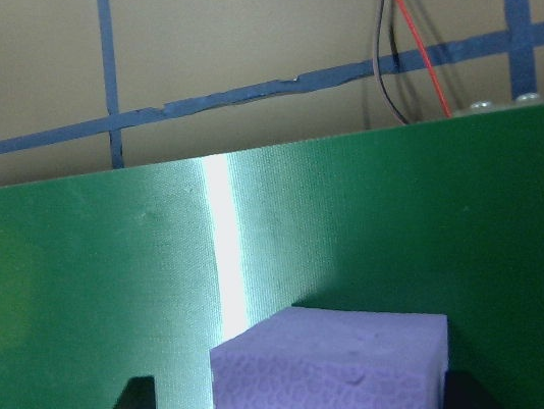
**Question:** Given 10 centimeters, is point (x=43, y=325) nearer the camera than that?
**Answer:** nope

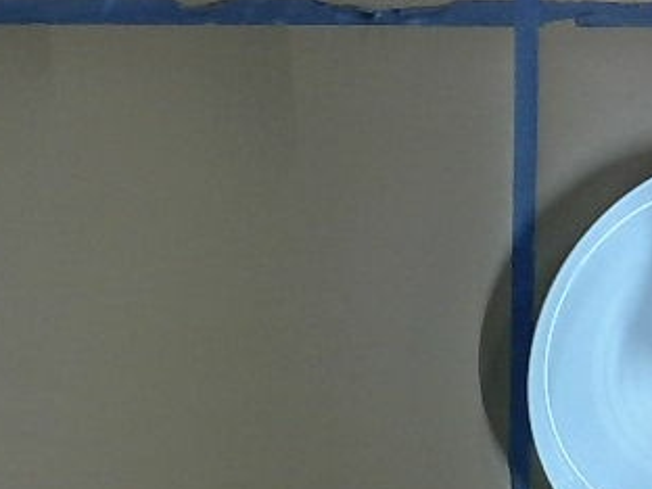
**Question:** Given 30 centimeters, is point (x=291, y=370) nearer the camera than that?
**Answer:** nope

